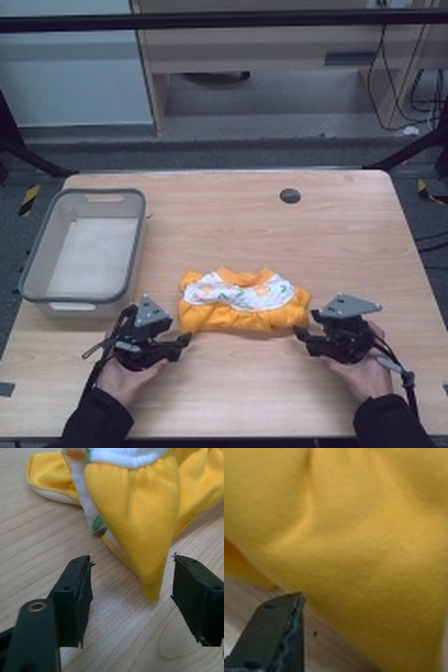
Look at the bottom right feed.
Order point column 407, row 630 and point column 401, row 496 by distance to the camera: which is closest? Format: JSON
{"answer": "point column 407, row 630"}
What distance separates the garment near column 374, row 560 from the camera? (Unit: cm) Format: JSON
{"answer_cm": 9.3}
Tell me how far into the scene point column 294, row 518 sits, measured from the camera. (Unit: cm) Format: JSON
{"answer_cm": 11.3}
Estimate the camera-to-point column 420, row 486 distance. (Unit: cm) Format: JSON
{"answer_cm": 12.0}
